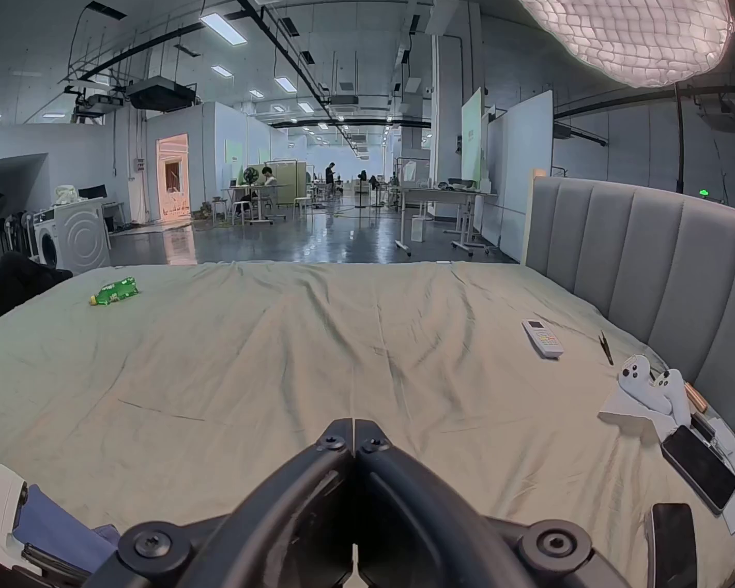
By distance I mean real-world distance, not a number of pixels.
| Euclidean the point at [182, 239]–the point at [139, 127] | 414 centimeters |
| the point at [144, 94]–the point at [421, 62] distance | 633 centimeters |
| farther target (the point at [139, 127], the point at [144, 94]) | the point at [139, 127] |
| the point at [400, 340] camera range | 54 centimeters |
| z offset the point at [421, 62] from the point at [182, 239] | 112 centimeters |
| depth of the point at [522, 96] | 569 centimeters |
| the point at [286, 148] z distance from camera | 652 centimeters |
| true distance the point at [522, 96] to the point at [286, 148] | 616 centimeters |
